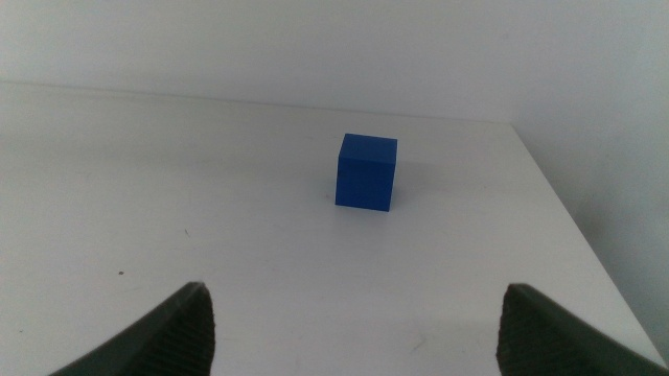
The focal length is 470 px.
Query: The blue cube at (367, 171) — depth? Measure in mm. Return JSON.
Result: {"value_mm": 421}
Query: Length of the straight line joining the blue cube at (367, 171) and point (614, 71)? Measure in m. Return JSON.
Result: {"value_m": 0.400}
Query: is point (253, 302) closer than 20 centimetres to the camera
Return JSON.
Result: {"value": false}
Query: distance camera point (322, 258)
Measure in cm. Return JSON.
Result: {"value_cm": 37.3}
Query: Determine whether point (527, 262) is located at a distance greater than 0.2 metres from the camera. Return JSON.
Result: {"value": true}
